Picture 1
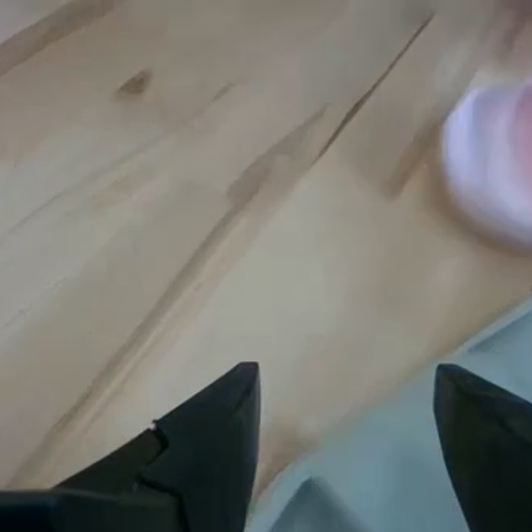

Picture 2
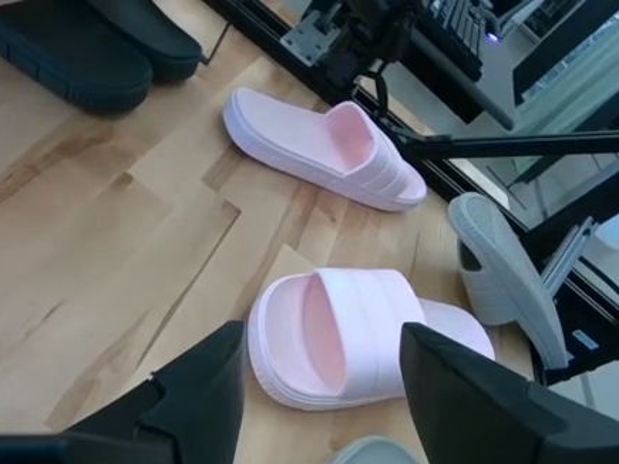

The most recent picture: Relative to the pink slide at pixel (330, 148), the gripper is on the left.
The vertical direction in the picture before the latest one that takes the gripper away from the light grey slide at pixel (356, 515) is up.
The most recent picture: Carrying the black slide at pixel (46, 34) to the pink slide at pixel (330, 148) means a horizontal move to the right in the frame.
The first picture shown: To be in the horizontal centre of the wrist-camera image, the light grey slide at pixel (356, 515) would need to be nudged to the left.
